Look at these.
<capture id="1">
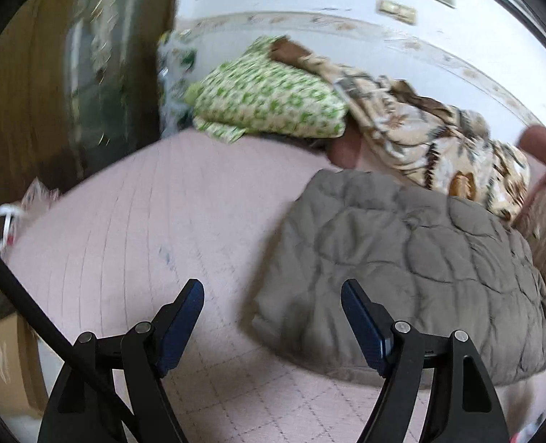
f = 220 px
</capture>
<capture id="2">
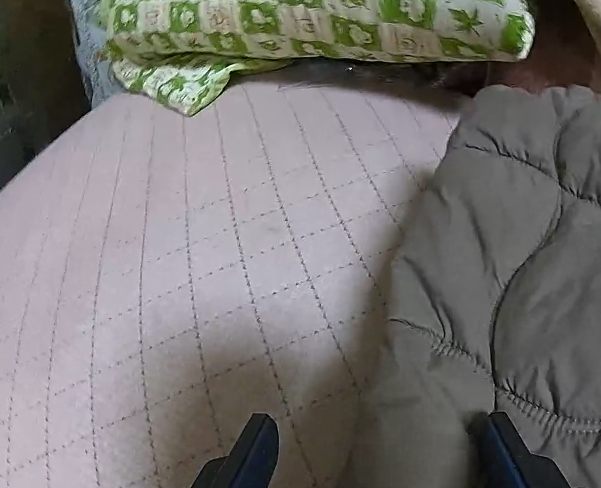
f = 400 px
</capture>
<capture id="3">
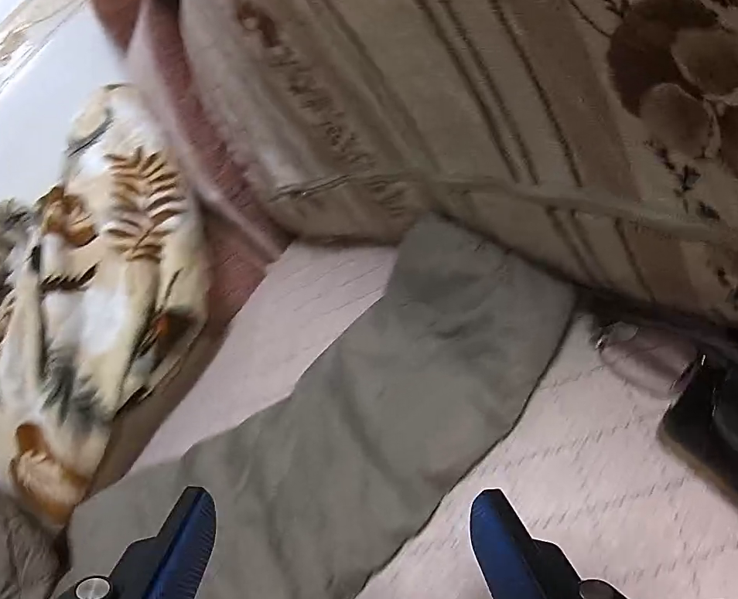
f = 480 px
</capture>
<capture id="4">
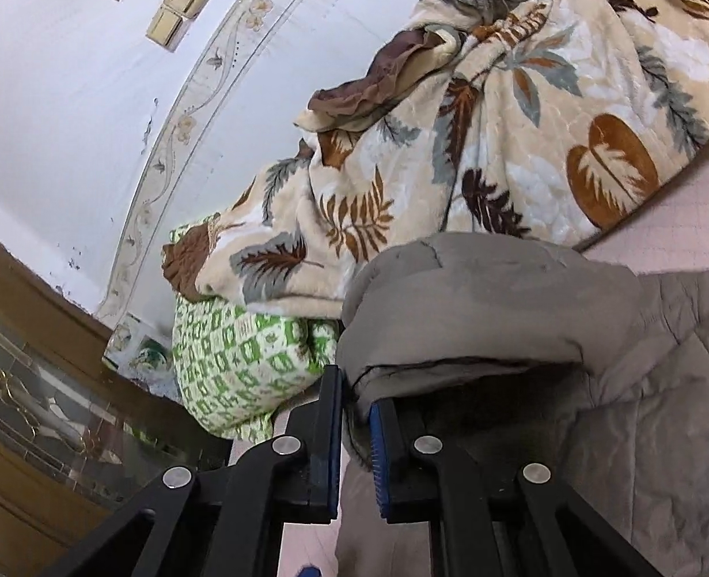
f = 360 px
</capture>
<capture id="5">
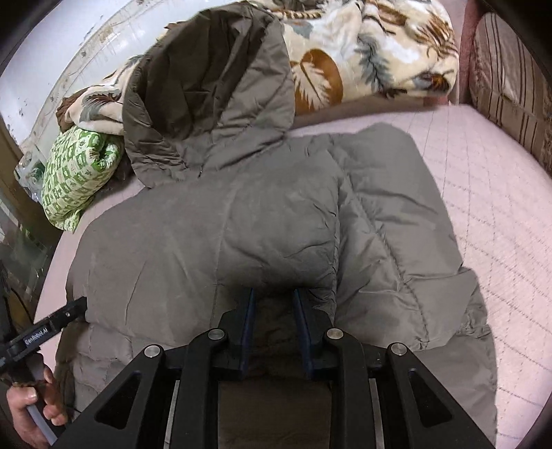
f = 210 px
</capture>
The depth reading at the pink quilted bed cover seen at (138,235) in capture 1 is 11.1 inches.
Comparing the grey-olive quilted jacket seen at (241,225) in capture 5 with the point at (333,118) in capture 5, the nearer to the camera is the grey-olive quilted jacket seen at (241,225) in capture 5.
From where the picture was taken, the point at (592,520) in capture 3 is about 7.3 inches away.
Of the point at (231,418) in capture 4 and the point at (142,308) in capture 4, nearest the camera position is the point at (231,418) in capture 4.
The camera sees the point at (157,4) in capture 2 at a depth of 14.7 inches.
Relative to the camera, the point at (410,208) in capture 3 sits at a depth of 13.5 inches.
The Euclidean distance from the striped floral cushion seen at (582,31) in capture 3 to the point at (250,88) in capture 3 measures 12.6 inches.
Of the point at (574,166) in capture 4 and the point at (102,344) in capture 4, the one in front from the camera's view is the point at (574,166) in capture 4.
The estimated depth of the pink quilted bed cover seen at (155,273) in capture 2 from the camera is 9.8 inches.
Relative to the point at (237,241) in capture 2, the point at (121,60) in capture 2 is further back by 7.8 inches.
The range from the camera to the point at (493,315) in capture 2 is 4.5 inches.
